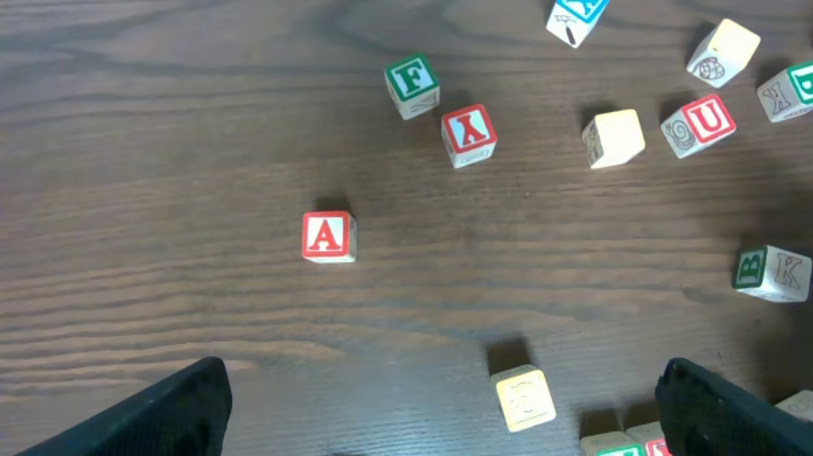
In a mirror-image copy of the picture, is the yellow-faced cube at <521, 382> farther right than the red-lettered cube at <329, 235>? No
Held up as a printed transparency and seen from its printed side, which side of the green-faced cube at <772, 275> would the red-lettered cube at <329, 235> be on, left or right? Left
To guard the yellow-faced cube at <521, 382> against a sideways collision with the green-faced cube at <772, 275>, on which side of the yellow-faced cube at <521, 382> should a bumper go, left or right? Right
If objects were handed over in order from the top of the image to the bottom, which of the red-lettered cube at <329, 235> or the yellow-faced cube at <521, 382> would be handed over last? The yellow-faced cube
